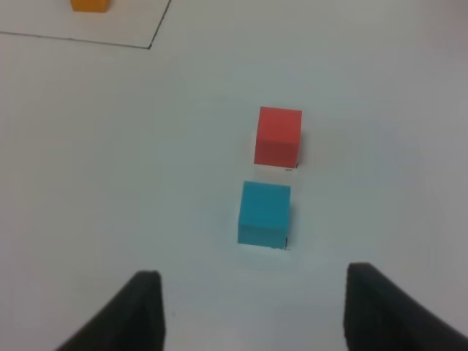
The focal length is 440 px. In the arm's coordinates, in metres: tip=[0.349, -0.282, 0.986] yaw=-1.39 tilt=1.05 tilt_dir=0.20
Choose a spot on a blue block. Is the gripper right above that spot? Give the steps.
Blue block: at (264, 217)
Where the gripper would land: below the image
Offset right in the image ≈ 0.022 m
Offset up in the image ≈ 0.146 m
Image right, in the arm's axes = (cos(yaw), sin(yaw)) = (cos(-1.39), sin(-1.39)) = (0.180, -0.984)
Image up, in the arm's axes = (-sin(yaw), cos(yaw)) = (0.984, 0.180)
Move = offset right × image right + offset up × image up = 0.022 × (0.180, -0.984) + 0.146 × (0.984, 0.180) = (0.148, 0.005) m
Goal = tip + move = (0.349, -0.282) + (0.148, 0.005) = (0.497, -0.277) m
Length of the move = √(0.148² + 0.005²) = 0.148 m
Lined up (within 0.02 m)? 0.148 ≥ 0.02, so no
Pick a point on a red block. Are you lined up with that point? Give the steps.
Red block: at (278, 131)
Where the gripper would land: below the image
Offset right in the image ≈ 0.040 m
Offset up in the image ≈ 0.234 m
Image right, in the arm's axes = (cos(yaw), sin(yaw)) = (cos(-1.39), sin(-1.39)) = (0.180, -0.984)
Image up, in the arm's axes = (-sin(yaw), cos(yaw)) = (0.984, 0.180)
Move = offset right × image right + offset up × image up = 0.040 × (0.180, -0.984) + 0.234 × (0.984, 0.180) = (0.237, 0.003) m
Goal = tip + move = (0.349, -0.282) + (0.237, 0.003) = (0.586, -0.279) m
Length of the move = √(0.237² + 0.003²) = 0.237 m
Lined up (within 0.02 m)? 0.237 ≥ 0.02, so no
